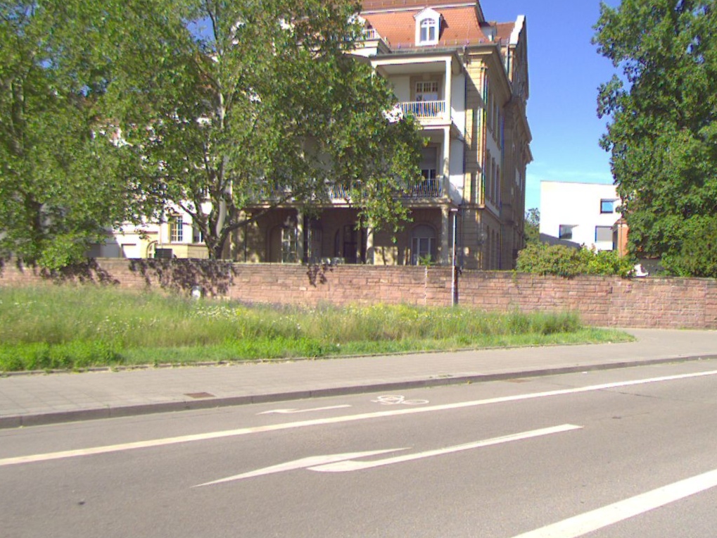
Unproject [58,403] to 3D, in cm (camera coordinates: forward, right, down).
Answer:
(870, -370, 160)

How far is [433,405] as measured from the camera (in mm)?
9786

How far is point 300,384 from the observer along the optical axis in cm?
1077

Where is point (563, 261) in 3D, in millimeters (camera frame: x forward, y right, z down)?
(29665, 8796, -303)

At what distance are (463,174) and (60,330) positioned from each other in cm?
3238

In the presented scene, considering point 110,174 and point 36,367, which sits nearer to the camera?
point 36,367

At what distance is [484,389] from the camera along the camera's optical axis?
1150cm

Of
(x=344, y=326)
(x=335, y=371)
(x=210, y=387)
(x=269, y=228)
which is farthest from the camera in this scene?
(x=269, y=228)

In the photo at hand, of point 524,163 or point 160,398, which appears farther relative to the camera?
point 524,163

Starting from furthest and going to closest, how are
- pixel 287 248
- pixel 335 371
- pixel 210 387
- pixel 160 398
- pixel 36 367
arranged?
1. pixel 287 248
2. pixel 335 371
3. pixel 36 367
4. pixel 210 387
5. pixel 160 398

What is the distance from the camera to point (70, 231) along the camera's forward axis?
34926 millimetres

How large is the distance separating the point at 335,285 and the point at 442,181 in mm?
14543

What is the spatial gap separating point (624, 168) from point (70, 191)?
95.3 ft

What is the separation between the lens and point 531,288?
97.5ft

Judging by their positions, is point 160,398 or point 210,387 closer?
point 160,398

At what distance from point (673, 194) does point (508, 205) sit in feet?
60.8

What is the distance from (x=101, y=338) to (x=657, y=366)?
465 inches

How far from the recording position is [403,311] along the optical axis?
65.5 ft

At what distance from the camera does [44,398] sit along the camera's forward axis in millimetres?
9055

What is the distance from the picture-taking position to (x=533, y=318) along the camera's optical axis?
21382mm

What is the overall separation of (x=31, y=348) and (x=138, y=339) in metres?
2.84

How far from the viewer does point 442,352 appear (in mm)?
15807

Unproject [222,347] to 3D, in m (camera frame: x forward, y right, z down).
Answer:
(13.73, -2.64, 1.49)
